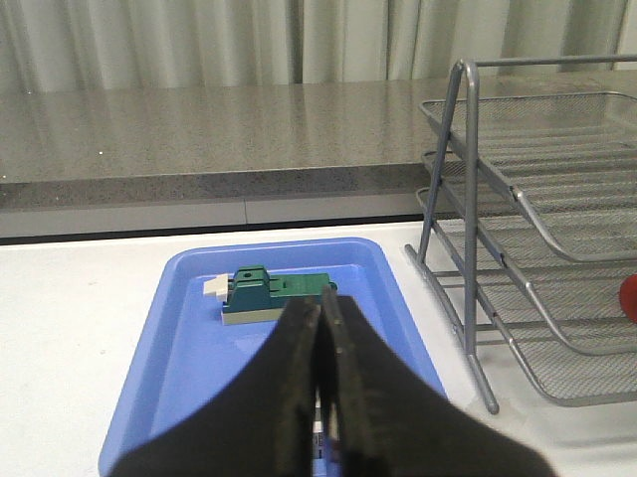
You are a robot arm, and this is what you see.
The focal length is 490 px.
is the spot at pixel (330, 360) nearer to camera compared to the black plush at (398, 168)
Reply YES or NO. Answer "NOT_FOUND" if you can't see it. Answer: NOT_FOUND
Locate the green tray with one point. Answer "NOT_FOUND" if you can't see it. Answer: NOT_FOUND
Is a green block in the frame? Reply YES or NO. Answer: YES
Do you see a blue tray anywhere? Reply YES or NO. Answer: YES
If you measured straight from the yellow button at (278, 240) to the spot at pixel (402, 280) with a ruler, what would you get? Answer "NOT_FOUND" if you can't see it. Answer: NOT_FOUND
